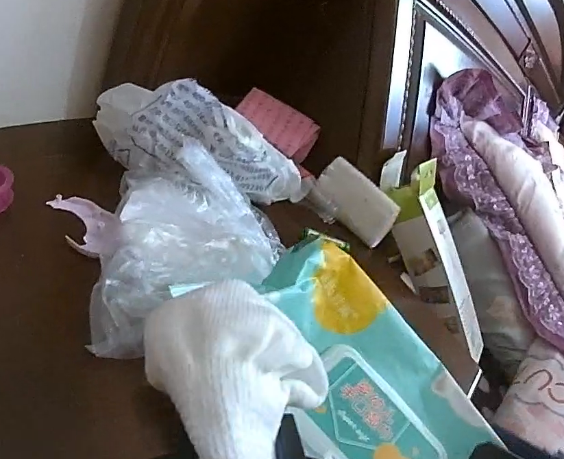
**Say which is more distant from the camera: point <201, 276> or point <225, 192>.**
point <225, 192>

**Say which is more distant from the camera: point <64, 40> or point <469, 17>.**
point <469, 17>

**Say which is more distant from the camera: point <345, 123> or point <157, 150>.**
point <345, 123>

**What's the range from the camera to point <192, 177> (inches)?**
10.6

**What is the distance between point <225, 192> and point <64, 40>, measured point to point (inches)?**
8.6

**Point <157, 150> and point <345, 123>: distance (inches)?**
7.9

